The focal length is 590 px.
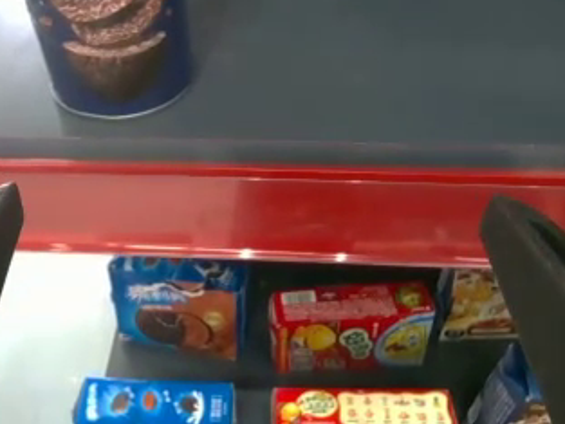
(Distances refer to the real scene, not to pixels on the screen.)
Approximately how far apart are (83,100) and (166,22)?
4.8cm

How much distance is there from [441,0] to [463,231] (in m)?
0.13

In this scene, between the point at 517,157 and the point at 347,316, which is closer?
the point at 517,157

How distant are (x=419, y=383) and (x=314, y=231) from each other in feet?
1.29

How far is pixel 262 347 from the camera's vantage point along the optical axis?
0.61 m

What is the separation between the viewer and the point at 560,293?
0.341 feet

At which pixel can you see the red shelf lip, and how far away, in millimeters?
[313,208], 240 millimeters

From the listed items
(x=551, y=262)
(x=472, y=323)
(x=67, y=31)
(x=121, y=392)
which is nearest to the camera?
(x=551, y=262)

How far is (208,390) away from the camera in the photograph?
48.8 centimetres

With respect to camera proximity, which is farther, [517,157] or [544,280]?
[517,157]

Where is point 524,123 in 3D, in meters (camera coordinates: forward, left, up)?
(0.246, -0.093, 0.034)

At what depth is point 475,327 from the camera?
24.18 inches

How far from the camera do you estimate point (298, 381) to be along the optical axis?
22.99 inches

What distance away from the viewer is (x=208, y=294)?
560 mm

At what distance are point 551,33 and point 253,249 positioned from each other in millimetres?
170

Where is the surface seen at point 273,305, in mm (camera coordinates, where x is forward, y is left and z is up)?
(552, 9, -88)

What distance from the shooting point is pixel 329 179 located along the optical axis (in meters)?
0.23

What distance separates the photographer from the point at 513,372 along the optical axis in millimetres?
457
